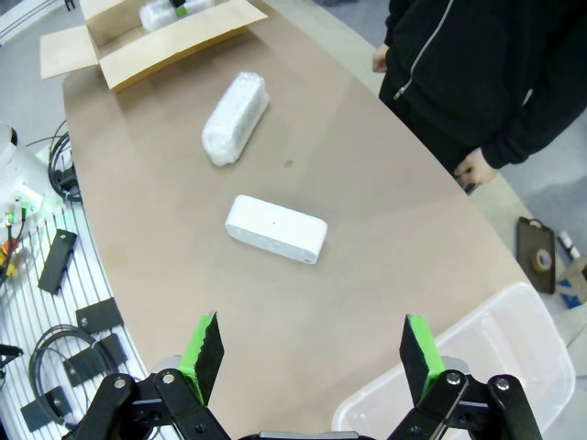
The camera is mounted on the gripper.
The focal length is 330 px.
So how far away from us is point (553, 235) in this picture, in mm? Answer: 1490 millimeters.
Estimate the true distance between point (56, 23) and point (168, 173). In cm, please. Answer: 349.9 centimeters.
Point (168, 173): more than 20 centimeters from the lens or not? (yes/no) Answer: Yes.
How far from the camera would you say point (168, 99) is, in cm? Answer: 62.4 centimeters.
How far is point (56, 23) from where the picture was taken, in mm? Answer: 2322 millimeters.
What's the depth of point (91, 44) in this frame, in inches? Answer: 22.8 inches.
